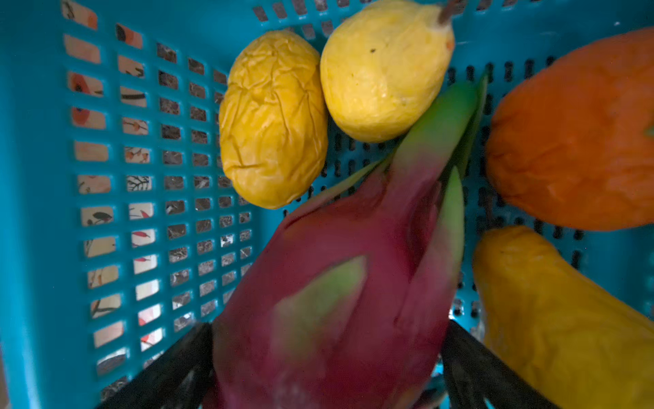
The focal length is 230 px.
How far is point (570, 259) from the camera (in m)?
0.119
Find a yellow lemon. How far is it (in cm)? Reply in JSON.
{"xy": [273, 111], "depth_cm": 10.0}
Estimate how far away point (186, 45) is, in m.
0.110
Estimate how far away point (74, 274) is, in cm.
7.5
